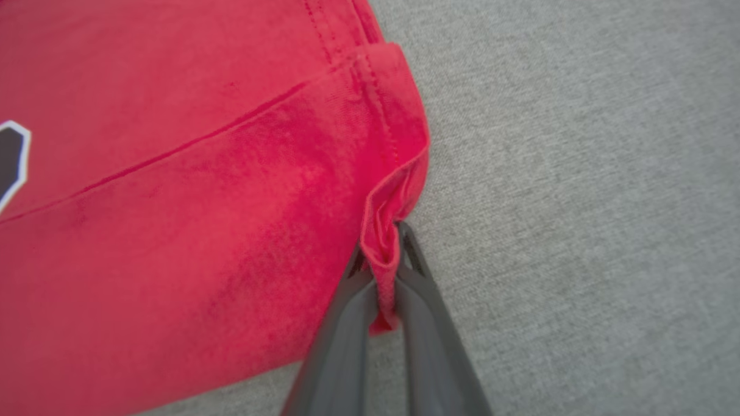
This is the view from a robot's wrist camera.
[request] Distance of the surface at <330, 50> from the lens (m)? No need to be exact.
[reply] 0.12 metres.
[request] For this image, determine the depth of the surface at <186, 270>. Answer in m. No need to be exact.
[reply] 0.10 metres.
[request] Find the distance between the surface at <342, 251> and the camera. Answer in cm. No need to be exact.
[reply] 10 centimetres.
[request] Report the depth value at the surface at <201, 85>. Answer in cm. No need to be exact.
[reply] 11 centimetres.
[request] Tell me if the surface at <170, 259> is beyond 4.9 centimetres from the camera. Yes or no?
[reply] Yes.
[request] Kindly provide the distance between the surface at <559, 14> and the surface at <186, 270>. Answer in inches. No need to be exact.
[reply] 7 inches.
